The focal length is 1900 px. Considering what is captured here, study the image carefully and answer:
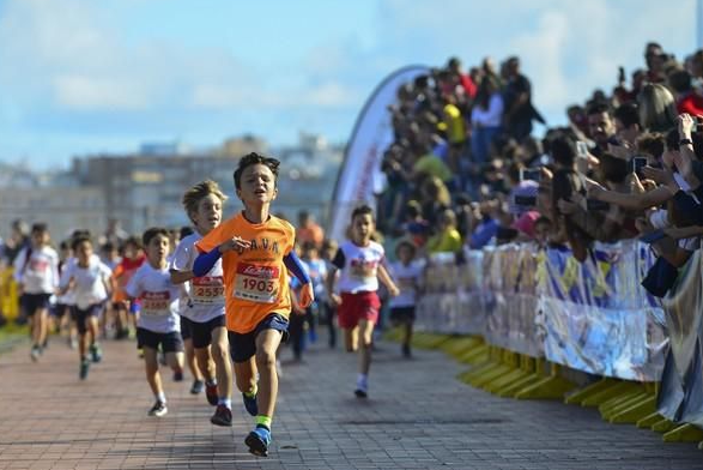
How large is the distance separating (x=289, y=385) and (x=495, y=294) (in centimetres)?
254

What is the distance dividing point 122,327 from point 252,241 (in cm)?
2449

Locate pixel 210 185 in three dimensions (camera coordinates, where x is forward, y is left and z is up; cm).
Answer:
(1531, 114, 40)

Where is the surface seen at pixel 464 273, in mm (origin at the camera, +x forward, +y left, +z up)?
(25647, -1516, -524)

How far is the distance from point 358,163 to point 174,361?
23.4m

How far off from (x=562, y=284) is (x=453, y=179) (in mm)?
13490

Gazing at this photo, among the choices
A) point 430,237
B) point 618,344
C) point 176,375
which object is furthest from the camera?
point 430,237

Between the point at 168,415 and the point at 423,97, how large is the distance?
1777cm

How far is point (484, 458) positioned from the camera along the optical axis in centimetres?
1235

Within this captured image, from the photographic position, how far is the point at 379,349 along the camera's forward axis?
2941 cm

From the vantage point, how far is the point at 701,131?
13.3 meters

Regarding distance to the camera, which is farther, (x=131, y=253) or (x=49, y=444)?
(x=131, y=253)

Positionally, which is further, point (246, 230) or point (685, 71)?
point (685, 71)

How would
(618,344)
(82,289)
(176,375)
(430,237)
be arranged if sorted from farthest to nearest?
(430,237)
(82,289)
(176,375)
(618,344)

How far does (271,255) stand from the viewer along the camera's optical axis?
42.8ft

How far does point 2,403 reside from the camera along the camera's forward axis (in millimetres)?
18458

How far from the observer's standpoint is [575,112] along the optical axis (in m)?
23.1

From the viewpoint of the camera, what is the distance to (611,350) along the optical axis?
1567 cm

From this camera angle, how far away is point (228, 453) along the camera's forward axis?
42.6ft

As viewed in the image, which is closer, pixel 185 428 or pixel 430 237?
pixel 185 428

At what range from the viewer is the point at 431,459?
12276mm

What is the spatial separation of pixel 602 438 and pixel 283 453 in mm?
2351

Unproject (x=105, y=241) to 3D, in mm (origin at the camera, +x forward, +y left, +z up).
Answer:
(38451, 4950, -133)
